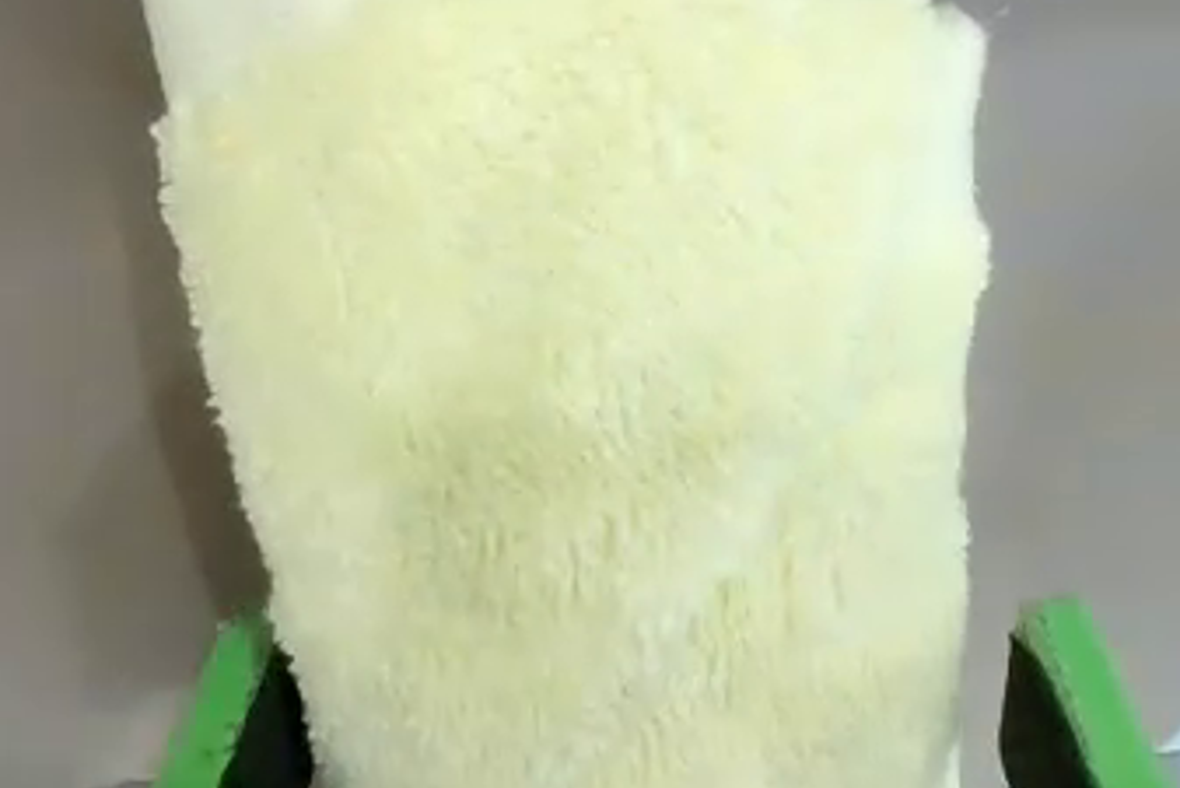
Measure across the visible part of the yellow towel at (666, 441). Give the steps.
Actual span ≈ 6.9 cm
Opposite edges: (229, 447), (964, 437)
Span in pixels = √((964 − 229)² + (447 − 437)²) = 735 px
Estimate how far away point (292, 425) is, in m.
0.103
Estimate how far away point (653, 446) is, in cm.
10.2
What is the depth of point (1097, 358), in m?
0.266
